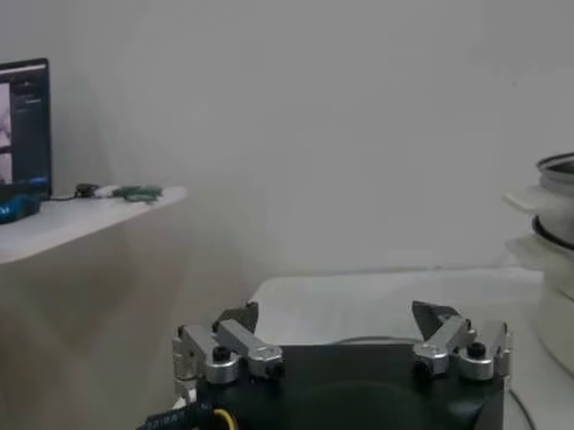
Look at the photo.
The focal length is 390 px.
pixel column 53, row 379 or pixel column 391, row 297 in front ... Pixel column 391, row 297.
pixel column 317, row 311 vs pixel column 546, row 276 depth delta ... 20.7 cm.
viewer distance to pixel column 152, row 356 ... 91.8 cm.
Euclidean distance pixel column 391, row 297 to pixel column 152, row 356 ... 59.9 cm.
